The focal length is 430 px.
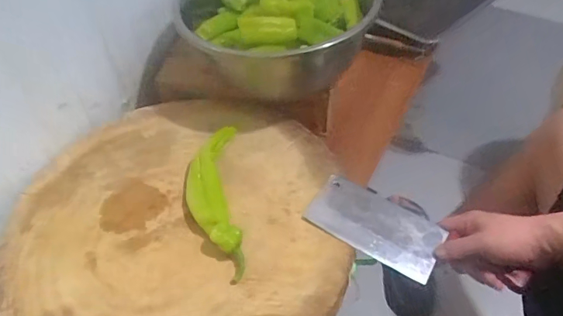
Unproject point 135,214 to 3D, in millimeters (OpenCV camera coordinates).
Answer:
(-197, 77, 583)

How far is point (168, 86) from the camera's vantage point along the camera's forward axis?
0.742 m

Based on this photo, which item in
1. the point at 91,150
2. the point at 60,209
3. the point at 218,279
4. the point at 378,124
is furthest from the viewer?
the point at 378,124

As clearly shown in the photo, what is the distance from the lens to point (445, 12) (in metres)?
1.291

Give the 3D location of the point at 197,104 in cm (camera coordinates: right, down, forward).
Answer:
(-14.0, -8.8, 72.0)

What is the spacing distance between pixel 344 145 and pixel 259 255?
32.3 cm

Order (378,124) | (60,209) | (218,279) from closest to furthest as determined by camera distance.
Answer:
(218,279) → (60,209) → (378,124)

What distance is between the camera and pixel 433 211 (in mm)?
1296

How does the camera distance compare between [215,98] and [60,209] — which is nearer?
[60,209]

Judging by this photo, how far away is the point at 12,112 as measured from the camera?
56.6 cm

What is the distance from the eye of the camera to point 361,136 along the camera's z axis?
81.1 centimetres

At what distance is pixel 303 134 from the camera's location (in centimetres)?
67.6

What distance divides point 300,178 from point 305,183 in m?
0.012

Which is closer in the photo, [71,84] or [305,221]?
[305,221]

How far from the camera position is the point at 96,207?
0.588 metres

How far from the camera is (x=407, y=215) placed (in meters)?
0.574

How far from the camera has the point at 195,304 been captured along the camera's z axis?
0.504 metres

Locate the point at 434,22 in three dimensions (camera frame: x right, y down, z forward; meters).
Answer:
(0.449, -0.399, 1.270)

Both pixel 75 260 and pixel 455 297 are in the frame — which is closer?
pixel 75 260

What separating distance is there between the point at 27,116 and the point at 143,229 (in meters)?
0.223

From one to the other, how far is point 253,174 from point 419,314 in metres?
0.507

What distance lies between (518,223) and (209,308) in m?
0.366

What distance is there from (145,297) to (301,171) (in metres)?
0.266
